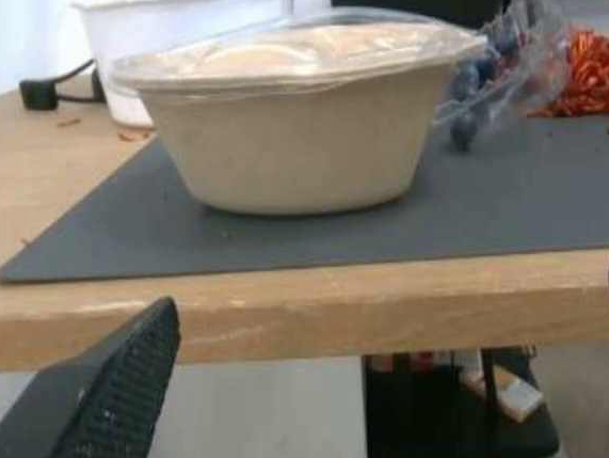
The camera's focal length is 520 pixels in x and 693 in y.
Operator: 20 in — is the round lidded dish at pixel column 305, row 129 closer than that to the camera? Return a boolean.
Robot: true
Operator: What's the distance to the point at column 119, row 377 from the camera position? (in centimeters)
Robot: 9 cm
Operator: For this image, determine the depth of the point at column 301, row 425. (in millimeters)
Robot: 1077 mm
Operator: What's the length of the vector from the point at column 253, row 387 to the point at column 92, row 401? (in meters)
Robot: 1.01 m
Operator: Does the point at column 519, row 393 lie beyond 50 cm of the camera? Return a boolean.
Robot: true
